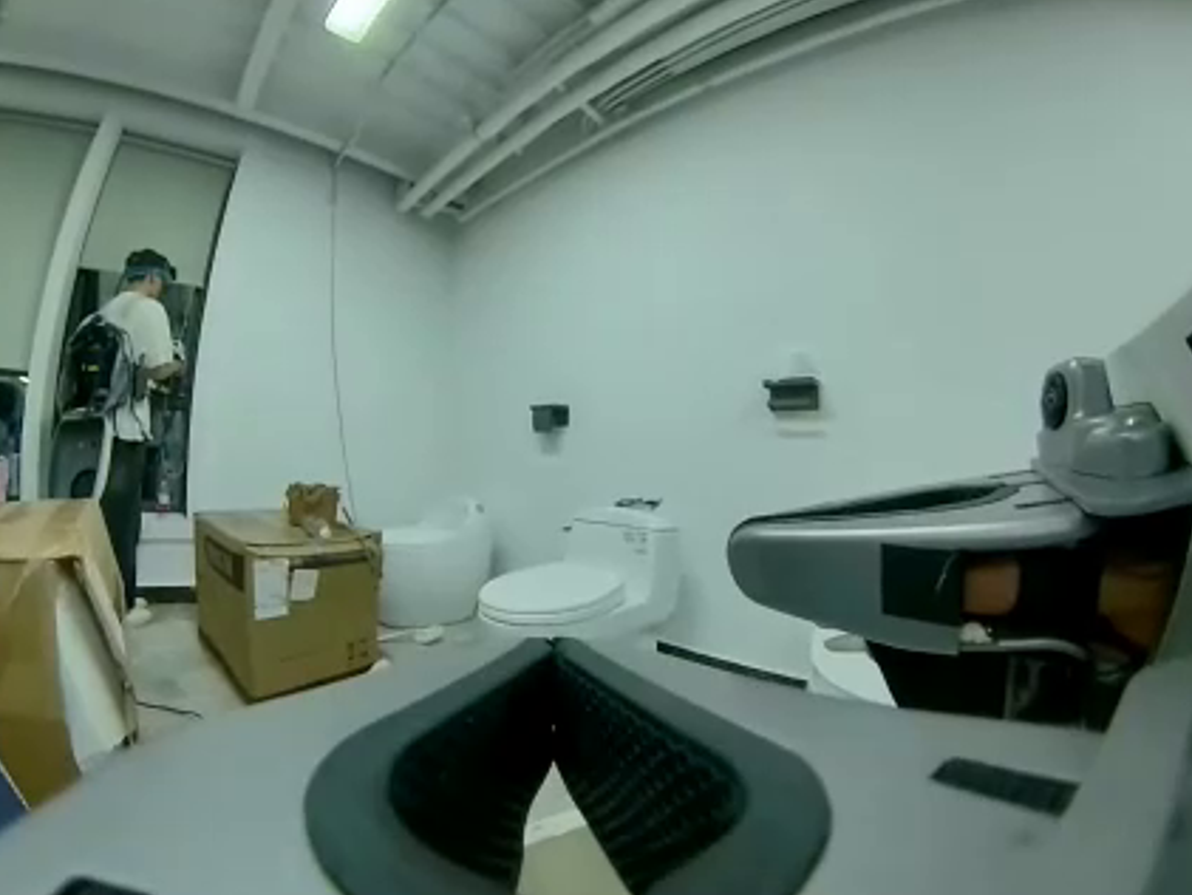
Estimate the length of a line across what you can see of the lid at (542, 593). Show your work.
Real span ≈ 42.5 cm
Edges: (482, 593), (621, 593)
Apparent span = 621 - 482 = 139 px
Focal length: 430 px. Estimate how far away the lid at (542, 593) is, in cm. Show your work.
Distance = focal length · real span / apparent span = 430 · 42.5 / 139 = 131.5 cm
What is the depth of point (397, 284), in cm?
278.6
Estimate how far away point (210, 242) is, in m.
2.06
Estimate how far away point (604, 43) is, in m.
1.50
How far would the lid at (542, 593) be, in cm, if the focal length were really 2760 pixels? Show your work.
Distance = focal length · real span / apparent span = 2760 · 42.5 / 139 = 843.9 cm
